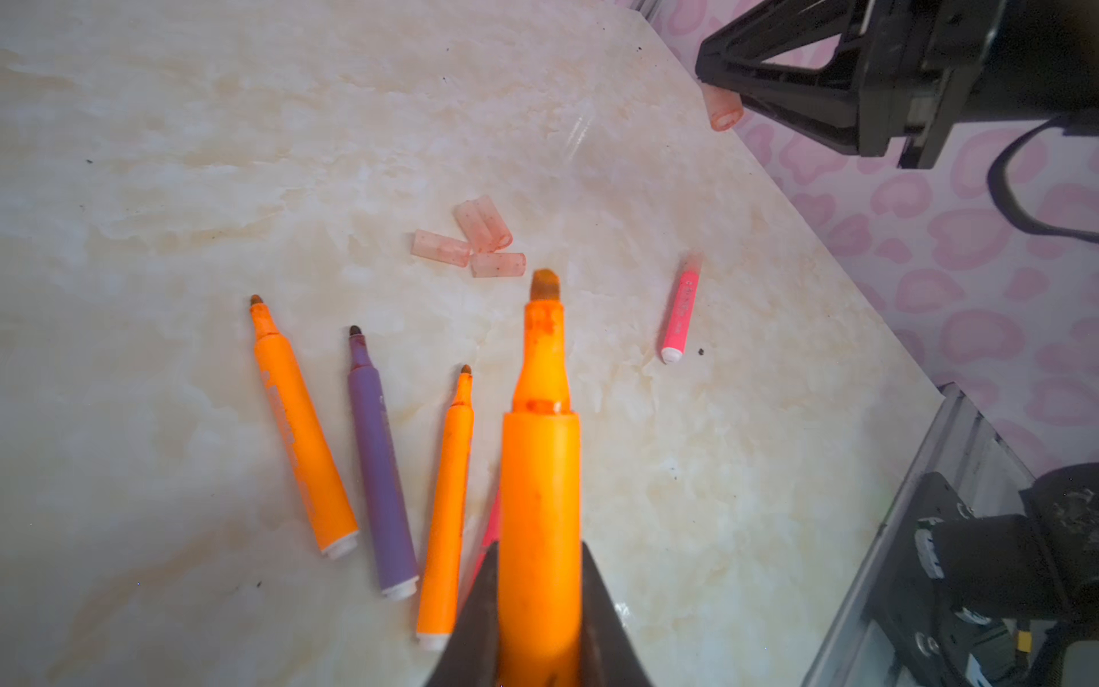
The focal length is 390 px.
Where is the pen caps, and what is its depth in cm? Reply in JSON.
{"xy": [475, 238], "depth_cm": 26.5}
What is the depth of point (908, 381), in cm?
45.8
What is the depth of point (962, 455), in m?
0.427
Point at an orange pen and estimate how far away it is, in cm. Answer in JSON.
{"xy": [540, 453], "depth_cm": 6.9}
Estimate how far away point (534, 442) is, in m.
0.069
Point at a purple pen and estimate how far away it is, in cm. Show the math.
Location: (378, 470)
Opposite edges: (357, 327), (402, 598)
Apparent size = √((402 − 357)² + (598 − 327)²) = 275 px
Real size ≈ 12.2 cm
Depth = focal length × real size ÷ apparent size = 390 × 12.2 ÷ 275 = 17.3 cm
